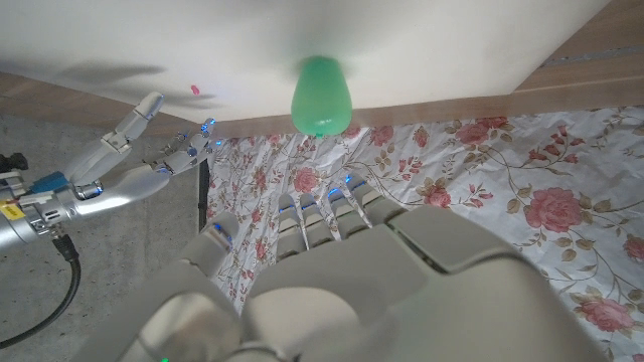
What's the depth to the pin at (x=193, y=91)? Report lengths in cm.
33.4
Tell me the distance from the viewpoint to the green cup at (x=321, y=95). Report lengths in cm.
22.9
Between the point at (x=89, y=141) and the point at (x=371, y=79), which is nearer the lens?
point at (x=371, y=79)
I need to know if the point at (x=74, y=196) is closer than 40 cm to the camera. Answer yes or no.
Yes.
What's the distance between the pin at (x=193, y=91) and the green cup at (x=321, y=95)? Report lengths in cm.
21.9
